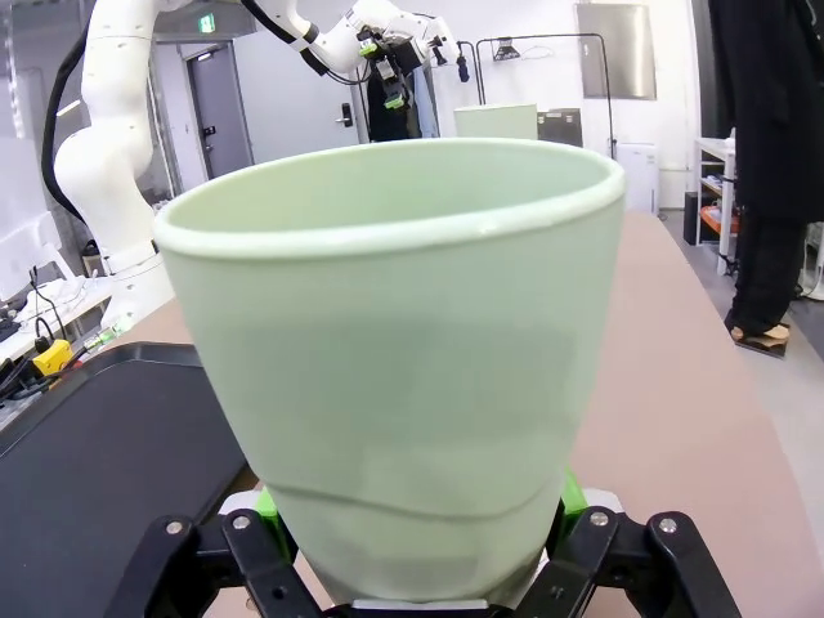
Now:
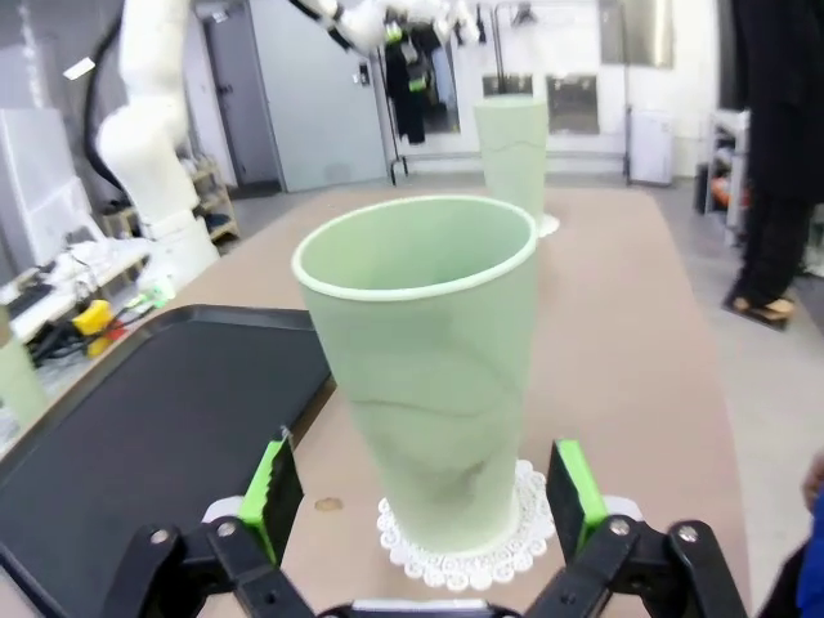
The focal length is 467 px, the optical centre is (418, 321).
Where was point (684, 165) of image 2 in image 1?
[671, 197]
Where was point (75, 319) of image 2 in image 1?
[35, 359]
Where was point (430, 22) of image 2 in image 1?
[408, 37]
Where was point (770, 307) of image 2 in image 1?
[768, 334]
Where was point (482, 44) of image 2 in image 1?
[464, 79]
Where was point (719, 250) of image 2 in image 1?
[712, 279]
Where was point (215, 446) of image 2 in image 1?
[135, 514]
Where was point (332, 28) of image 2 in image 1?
[305, 49]
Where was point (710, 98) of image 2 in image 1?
[694, 127]
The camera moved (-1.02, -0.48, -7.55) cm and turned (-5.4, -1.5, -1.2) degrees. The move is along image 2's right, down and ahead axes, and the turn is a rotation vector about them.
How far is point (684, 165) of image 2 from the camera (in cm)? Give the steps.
Match in image 1: (671, 197)
Lens distortion: too large to triangulate
Estimated depth ≈ 334.3 cm
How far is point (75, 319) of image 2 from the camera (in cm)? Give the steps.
Match in image 1: (35, 359)
Lens distortion: too large to triangulate
Estimated depth ≈ 69.7 cm
